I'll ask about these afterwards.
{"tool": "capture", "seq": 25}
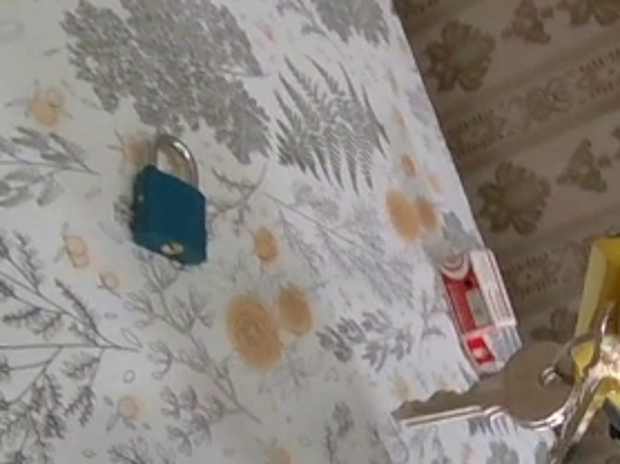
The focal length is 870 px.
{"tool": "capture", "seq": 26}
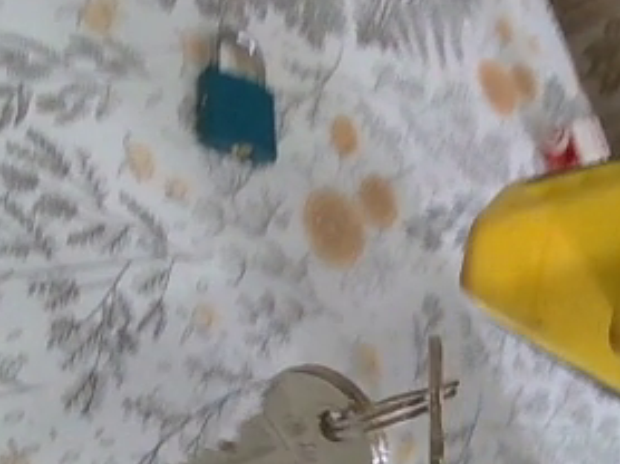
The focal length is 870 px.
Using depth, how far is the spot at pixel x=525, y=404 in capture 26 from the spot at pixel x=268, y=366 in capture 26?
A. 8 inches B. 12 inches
A
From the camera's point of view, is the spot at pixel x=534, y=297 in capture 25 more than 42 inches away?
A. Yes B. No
B
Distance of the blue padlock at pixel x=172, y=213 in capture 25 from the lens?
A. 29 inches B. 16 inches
B
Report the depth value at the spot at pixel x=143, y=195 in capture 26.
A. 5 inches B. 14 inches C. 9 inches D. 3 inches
B
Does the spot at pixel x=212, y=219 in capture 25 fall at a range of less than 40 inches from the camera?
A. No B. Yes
B
